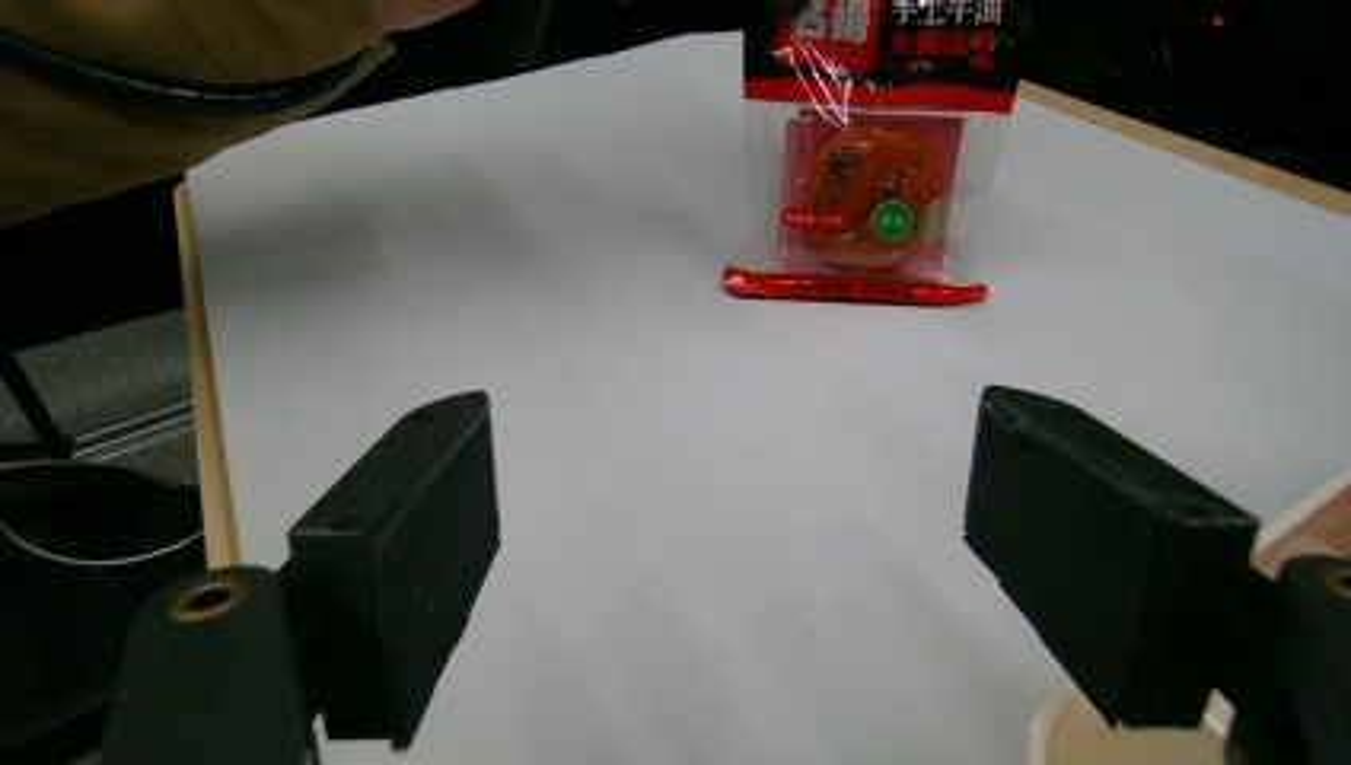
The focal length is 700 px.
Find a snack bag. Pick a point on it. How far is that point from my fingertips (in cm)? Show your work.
Where the fingertips would meet: at (729, 422), depth ≈ 11.2 cm
Snack bag: at (881, 74), depth ≈ 27.7 cm
Forward = object depth − fingertip depth = 27.7 − 11.2 = 16.5 cm
Right of the fingertips ≈ 7.4 cm
Down from the fingertips ≈ -13.0 cm
Total distance = √(forward² + right² + down²) = √(16.5² + 7.4² + (-13.0)²) = 22.3 cm
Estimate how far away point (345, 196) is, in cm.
40.7
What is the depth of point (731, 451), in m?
0.249
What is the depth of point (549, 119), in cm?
47.3
